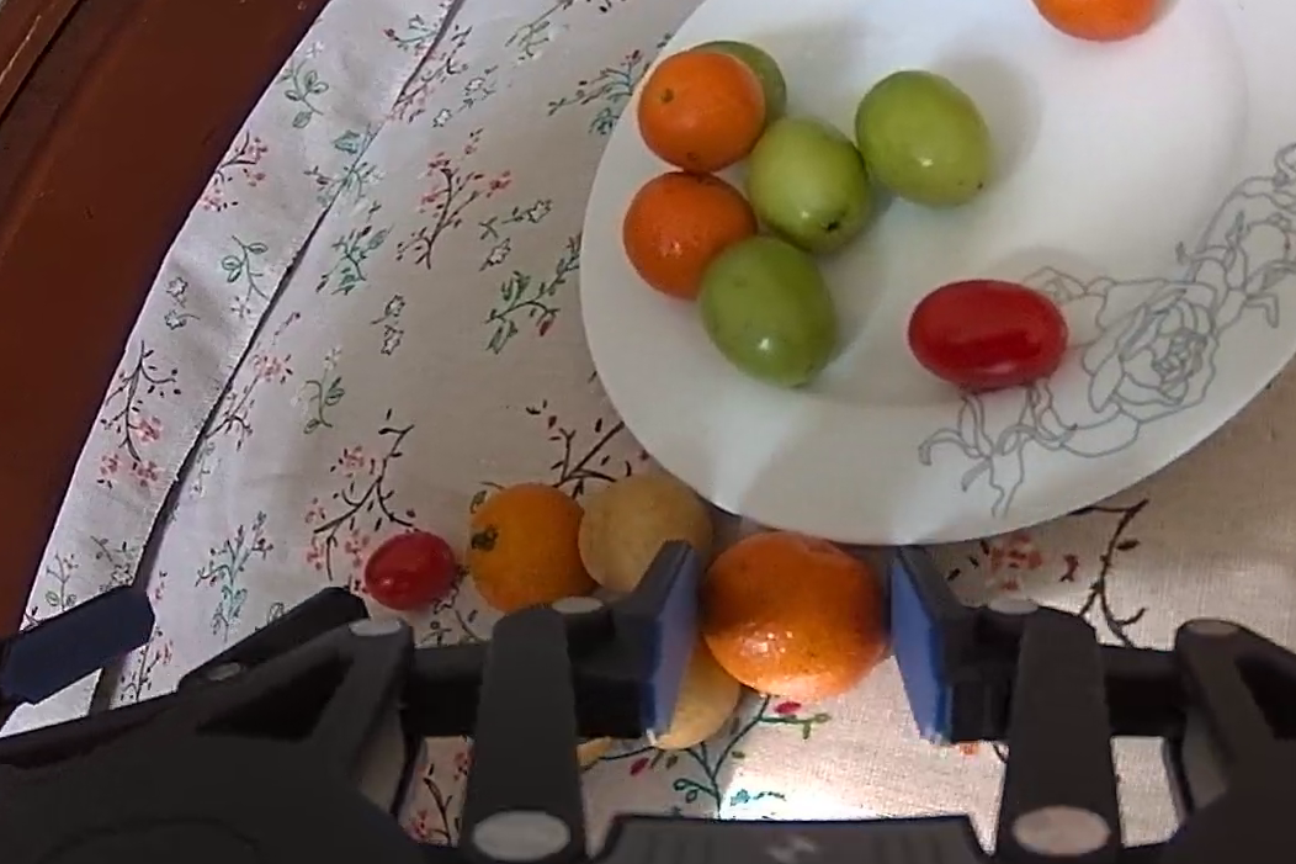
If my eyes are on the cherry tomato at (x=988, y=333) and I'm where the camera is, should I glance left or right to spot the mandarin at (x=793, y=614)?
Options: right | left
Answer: left
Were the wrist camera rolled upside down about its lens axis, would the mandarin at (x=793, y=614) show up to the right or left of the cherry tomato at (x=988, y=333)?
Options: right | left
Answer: right
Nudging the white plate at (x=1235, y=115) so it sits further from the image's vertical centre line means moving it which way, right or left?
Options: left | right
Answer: right
